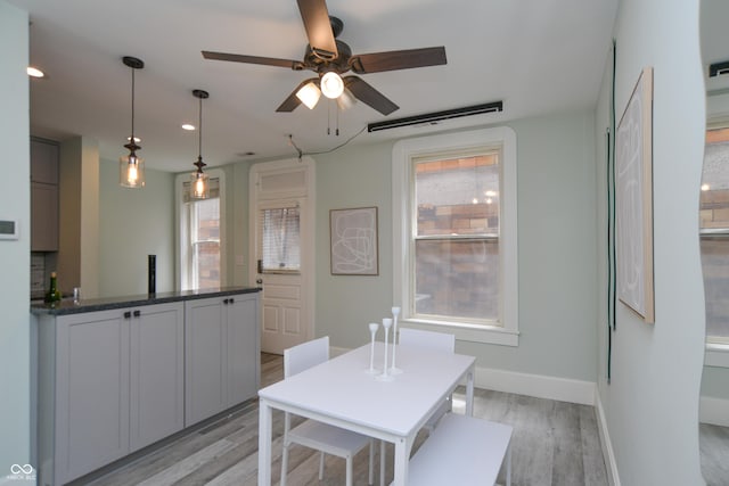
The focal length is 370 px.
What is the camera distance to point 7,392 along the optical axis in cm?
186

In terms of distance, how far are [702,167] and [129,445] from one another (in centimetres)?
302

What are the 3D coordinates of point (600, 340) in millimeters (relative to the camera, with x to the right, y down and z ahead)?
(1831, 759, 2889)

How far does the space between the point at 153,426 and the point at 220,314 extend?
0.86 m

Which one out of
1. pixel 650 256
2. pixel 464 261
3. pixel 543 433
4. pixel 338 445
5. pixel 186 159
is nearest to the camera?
pixel 650 256

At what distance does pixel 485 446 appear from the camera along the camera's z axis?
1.69 metres

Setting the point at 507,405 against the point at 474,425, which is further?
the point at 507,405

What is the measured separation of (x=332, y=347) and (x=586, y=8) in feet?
12.7

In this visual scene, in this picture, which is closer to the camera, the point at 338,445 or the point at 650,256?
the point at 650,256

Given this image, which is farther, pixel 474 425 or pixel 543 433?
pixel 543 433

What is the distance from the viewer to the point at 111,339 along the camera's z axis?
225cm

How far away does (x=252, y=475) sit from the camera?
88.7 inches

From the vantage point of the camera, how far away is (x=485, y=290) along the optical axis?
3697 mm

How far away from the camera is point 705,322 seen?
2.30 feet

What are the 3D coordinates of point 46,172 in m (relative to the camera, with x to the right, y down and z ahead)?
(-3.54, -0.79, 4.15)

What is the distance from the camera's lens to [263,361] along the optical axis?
461 cm

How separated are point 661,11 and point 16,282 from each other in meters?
2.90

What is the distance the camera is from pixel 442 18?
6.56ft

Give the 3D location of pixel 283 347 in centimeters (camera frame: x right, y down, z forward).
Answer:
(-106, 137, 488)

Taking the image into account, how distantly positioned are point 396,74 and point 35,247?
424cm

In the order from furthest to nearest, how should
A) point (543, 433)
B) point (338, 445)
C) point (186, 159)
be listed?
point (186, 159) > point (543, 433) > point (338, 445)

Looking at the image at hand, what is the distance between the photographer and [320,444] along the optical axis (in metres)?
1.82

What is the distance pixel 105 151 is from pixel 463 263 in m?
4.57
